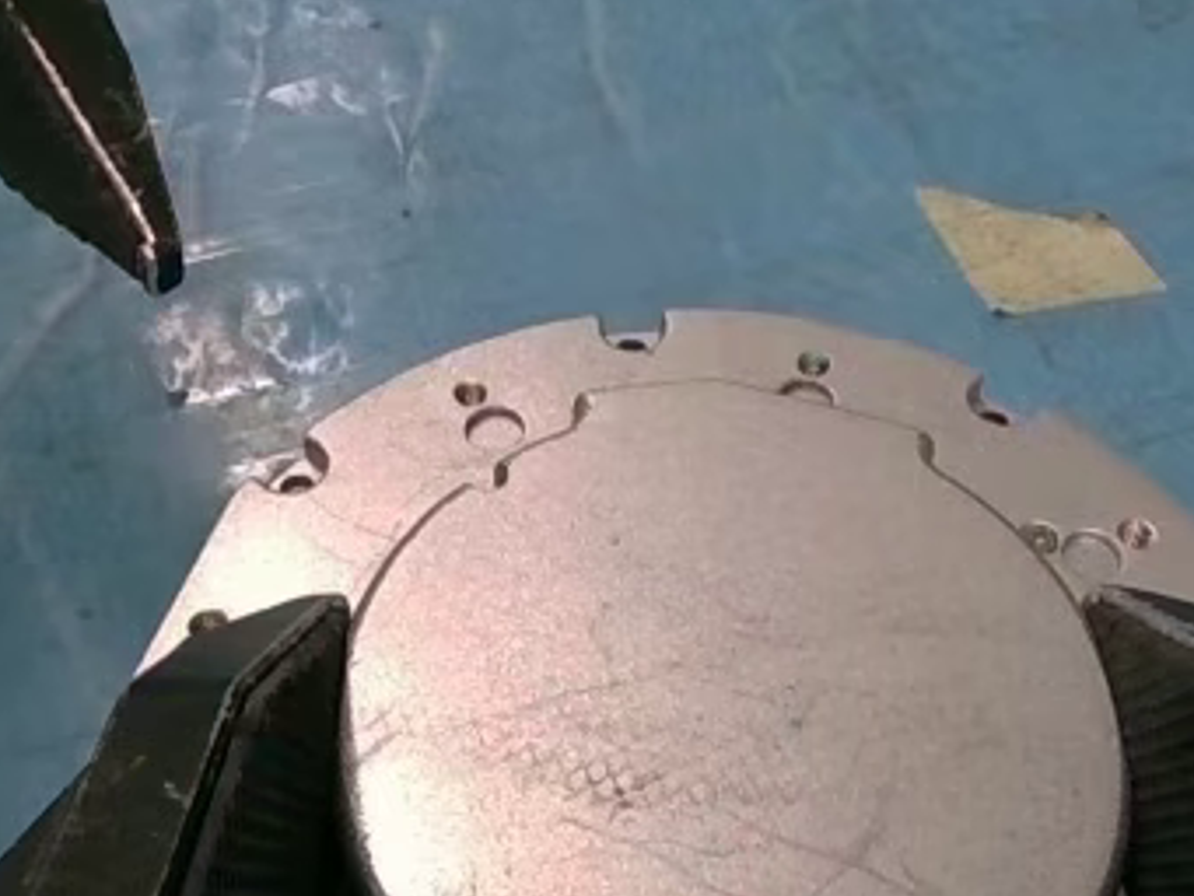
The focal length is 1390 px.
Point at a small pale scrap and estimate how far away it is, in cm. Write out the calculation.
Pixel: (1034, 260)
Endpoints: (948, 247), (1159, 282)
Apparent size = √((1159 - 948)² + (282 - 247)²) = 214 px
True size ≈ 2.8 cm
Distance from the camera = focal length · true size / apparent size = 1390 · 2.8 / 214 = 18.2 cm
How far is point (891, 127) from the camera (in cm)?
20.9
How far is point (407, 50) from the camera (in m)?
0.23
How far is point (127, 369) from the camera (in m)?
0.18
